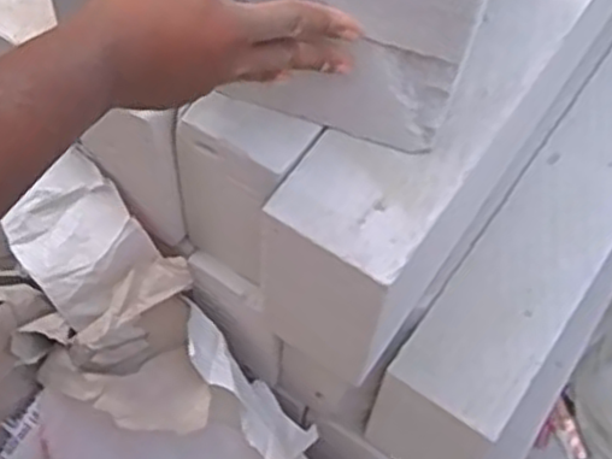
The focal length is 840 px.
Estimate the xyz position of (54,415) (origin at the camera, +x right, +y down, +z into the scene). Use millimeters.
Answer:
(-244, 180, 800)

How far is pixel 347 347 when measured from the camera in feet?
2.143

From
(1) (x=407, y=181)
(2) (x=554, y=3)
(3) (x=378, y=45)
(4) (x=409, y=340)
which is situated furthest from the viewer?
(4) (x=409, y=340)

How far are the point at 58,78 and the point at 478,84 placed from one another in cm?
34.0

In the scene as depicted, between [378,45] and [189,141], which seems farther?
[189,141]

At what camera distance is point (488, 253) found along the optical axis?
77.3 cm

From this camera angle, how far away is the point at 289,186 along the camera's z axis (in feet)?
1.858

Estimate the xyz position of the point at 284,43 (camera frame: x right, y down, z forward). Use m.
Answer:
(-0.013, -0.108, 0.487)

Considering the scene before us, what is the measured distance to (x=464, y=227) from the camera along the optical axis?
2.564 ft

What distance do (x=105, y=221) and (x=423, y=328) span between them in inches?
11.40

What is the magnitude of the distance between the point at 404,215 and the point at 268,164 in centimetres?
9.7

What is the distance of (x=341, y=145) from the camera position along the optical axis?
0.588m

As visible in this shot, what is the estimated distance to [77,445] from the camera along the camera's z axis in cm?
81.9

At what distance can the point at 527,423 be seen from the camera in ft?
2.982

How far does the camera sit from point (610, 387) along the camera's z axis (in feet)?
3.667

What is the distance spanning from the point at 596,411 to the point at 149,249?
2.103 ft

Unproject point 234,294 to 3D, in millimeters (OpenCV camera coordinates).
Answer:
(-65, 58, 750)

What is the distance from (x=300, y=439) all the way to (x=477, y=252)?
10.16 inches

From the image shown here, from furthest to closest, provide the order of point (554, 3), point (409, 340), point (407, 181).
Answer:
point (409, 340)
point (554, 3)
point (407, 181)

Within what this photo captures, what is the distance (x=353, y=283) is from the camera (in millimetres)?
559

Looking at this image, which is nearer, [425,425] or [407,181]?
[407,181]

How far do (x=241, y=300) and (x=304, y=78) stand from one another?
0.264m
